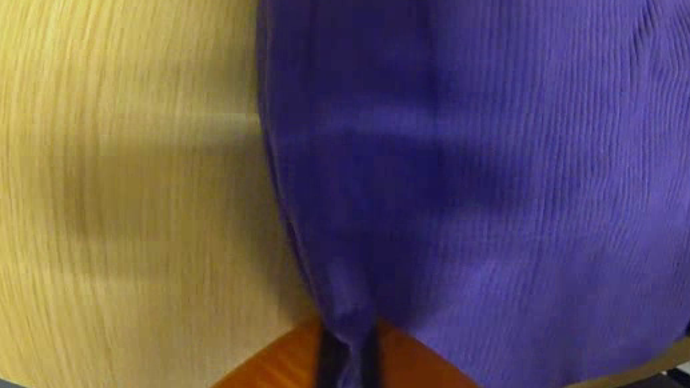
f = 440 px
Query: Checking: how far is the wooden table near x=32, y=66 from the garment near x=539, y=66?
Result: About 175 millimetres apart.
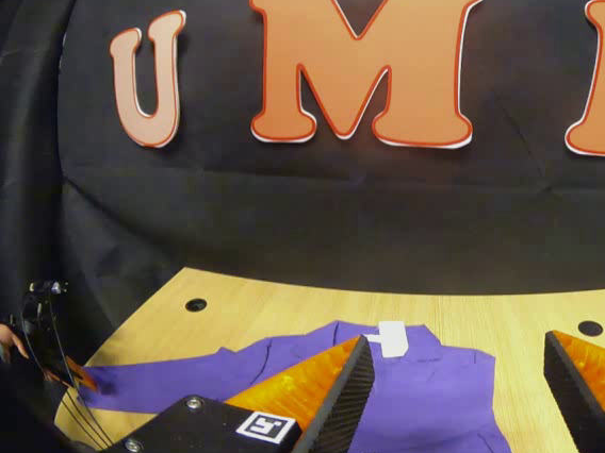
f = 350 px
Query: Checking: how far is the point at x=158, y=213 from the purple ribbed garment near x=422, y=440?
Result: About 774 millimetres apart.
